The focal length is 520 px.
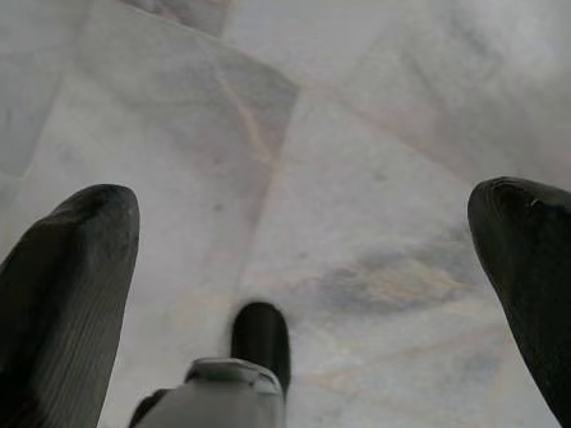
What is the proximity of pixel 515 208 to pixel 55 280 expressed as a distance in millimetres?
72

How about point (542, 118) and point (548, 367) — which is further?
point (542, 118)

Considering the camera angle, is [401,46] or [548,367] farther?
[401,46]

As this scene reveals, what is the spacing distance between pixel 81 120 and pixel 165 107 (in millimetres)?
120

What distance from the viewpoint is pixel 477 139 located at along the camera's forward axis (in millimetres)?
669

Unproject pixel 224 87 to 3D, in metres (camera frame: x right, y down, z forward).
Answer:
(-0.084, -0.169, 0.674)

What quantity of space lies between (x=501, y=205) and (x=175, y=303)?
1.954ft

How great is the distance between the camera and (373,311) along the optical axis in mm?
646

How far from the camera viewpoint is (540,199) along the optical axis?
0.083 metres

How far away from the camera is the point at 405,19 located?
68.3 centimetres

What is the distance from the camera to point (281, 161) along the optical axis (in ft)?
2.178

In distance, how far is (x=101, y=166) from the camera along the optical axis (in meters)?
0.667

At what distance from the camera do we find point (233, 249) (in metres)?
0.654

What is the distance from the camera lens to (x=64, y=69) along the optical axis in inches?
26.99

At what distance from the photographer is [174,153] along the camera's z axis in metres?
0.667

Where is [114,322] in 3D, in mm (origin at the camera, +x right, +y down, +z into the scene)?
(-29, 18, 86)

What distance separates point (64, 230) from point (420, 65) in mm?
669

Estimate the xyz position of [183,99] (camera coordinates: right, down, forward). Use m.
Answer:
(-0.139, -0.154, 0.673)

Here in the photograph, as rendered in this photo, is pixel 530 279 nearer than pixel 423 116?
Yes

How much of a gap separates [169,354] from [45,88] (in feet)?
1.320

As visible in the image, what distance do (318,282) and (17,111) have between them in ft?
1.565
